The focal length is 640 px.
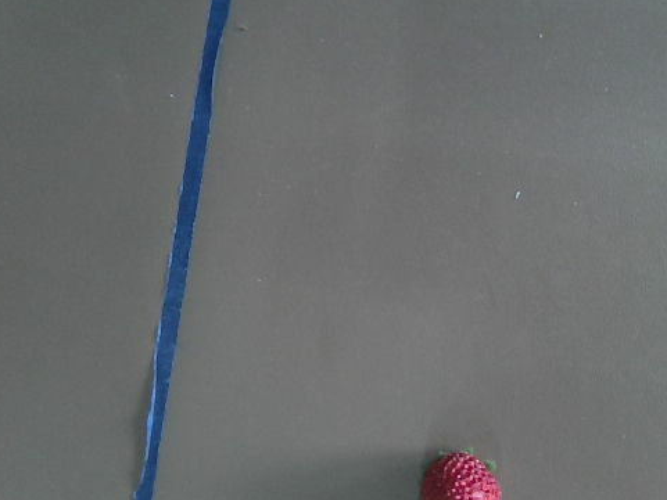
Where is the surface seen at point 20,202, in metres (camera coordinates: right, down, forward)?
(-0.152, -0.023, 0.319)

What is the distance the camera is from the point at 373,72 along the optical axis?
27.5 cm

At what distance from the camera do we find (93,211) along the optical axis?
30.9 centimetres

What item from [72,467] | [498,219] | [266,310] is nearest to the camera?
[498,219]

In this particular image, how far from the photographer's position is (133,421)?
0.30 m

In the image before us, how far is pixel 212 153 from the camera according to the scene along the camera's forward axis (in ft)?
0.96

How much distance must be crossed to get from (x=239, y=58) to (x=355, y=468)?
187 millimetres

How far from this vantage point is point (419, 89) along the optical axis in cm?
27.0

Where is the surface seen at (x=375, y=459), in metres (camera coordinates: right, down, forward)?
(0.018, 0.089, 0.270)

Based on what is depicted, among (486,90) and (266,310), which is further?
(266,310)

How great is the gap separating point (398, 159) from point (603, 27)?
3.74 inches

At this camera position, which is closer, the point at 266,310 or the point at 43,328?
the point at 266,310

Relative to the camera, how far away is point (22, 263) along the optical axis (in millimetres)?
318

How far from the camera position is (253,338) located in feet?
0.94

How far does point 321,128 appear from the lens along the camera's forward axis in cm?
28.1

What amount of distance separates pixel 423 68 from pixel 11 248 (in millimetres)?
214

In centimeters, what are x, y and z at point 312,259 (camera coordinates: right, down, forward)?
(-0.9, 0.4, 28.0)

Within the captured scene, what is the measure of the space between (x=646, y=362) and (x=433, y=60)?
149mm

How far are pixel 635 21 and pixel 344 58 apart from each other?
0.12 metres

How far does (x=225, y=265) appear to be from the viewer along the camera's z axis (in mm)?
290

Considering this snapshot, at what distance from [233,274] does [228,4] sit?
4.75 inches

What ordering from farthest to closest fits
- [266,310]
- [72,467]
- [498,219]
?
[72,467]
[266,310]
[498,219]

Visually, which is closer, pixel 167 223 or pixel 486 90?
pixel 486 90
